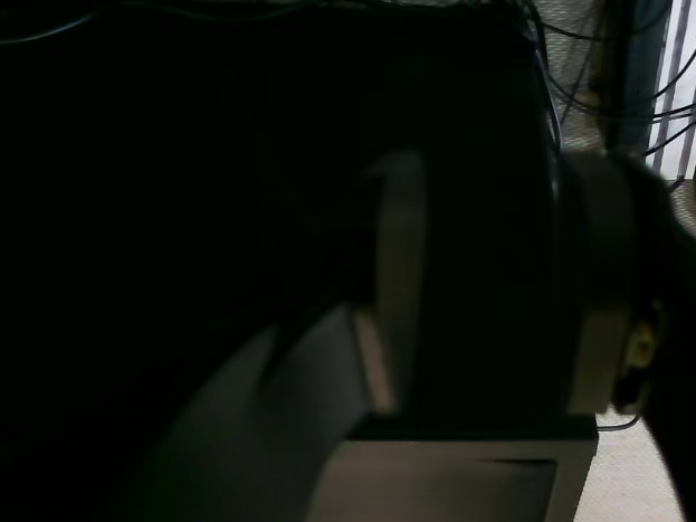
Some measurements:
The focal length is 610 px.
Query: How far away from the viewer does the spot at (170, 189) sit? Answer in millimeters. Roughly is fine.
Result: 352 mm
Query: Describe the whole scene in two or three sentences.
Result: Most of the view is very dark, with blurry gripper parts in the foreground in front of a large black surface. Thin dark cables run along the top and down the right side, near a bright striped area in the upper right corner. A greyish boxy shape with a lighter frame is visible at the bottom.
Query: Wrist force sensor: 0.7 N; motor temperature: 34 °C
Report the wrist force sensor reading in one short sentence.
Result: The wrist force sensor reads 0.7 N.
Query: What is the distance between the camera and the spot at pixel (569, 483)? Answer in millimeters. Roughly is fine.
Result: 233 mm
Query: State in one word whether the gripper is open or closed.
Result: Open
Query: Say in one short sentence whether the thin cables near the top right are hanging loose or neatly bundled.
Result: The cables are hanging loose.
